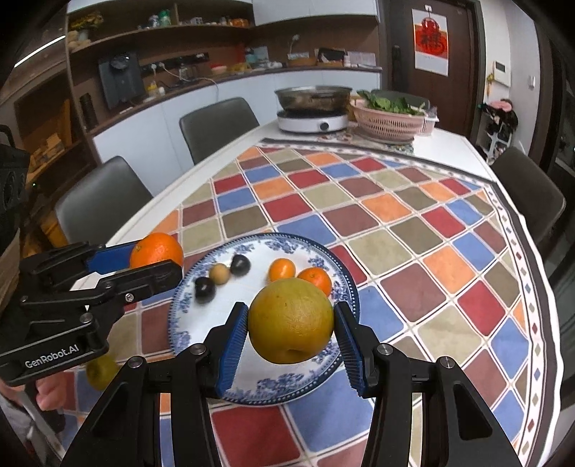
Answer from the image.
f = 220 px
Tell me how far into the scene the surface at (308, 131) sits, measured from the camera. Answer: 609 millimeters.
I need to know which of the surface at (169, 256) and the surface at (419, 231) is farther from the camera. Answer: The surface at (419, 231).
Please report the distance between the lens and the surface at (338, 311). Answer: 110 millimeters.
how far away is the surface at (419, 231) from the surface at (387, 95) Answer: 1028 millimeters.
